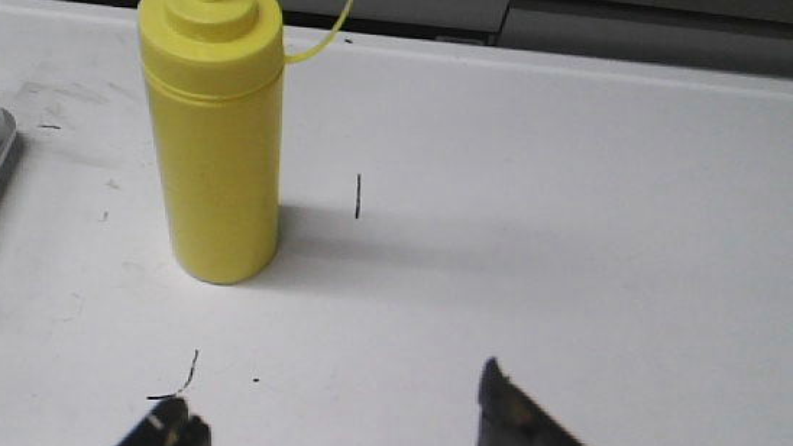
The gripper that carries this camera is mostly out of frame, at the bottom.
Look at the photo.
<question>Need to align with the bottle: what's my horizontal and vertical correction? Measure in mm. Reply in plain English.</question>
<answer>Needs 50 millimeters to the left and 44 millimeters up to point at the bottle.</answer>
